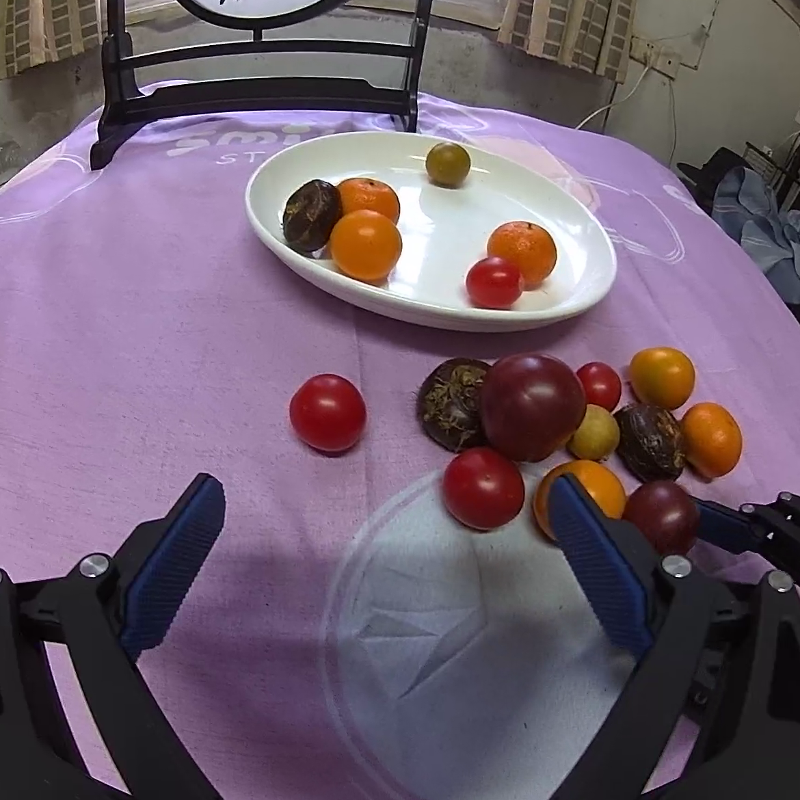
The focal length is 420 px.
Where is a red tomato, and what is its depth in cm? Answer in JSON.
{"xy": [328, 412], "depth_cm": 16.0}
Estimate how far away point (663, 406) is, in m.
0.198
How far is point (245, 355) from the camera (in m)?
0.201
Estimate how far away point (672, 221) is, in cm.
38.0
